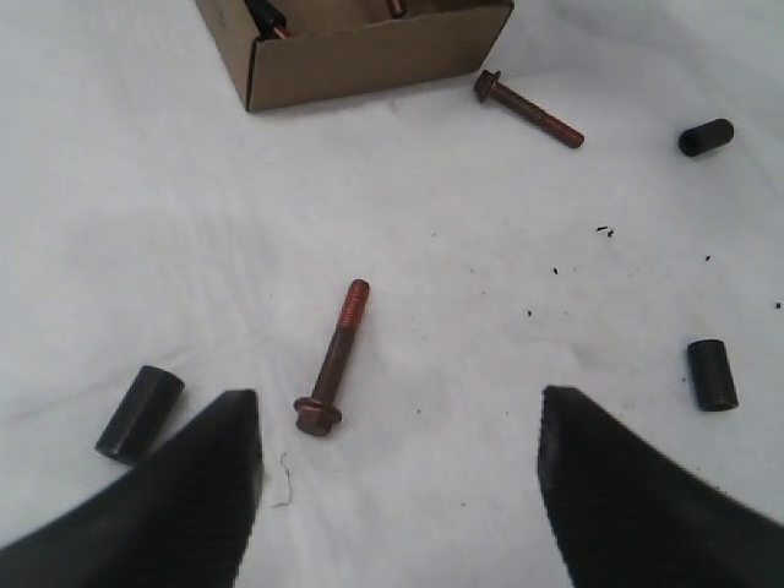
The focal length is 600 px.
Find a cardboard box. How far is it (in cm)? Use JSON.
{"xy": [347, 49], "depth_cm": 30.3}
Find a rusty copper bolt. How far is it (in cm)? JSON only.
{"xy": [488, 86], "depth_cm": 35.9}
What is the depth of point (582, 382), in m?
0.301
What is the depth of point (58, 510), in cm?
21.6
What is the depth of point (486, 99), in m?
0.369
